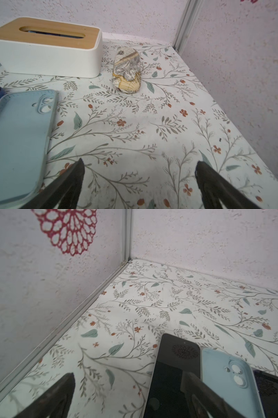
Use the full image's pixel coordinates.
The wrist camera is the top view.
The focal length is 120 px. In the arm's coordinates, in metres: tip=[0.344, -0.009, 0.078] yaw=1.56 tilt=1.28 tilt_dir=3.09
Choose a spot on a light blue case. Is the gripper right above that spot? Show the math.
Light blue case: at (11, 145)
Where the gripper would land: (132, 189)
Offset right in the image ≈ -0.160 m
Offset up in the image ≈ 0.037 m
Image right, in the arm's axes = (cos(yaw), sin(yaw)) = (cos(1.56), sin(1.56)) = (0.011, 1.000)
Image up, in the arm's axes = (-sin(yaw), cos(yaw)) = (-1.000, 0.011)
Move = offset right * image right + offset up * image up = -0.160 * (0.011, 1.000) + 0.037 * (-1.000, 0.011) = (-0.039, -0.160) m
Target = tip + move = (0.344, -0.009) + (-0.039, -0.160) = (0.305, -0.169) m
Distance to move = sqrt((-0.039)^2 + (-0.160)^2) = 0.165 m
Lined up (within 0.02 m)? 0.165 >= 0.02, so no
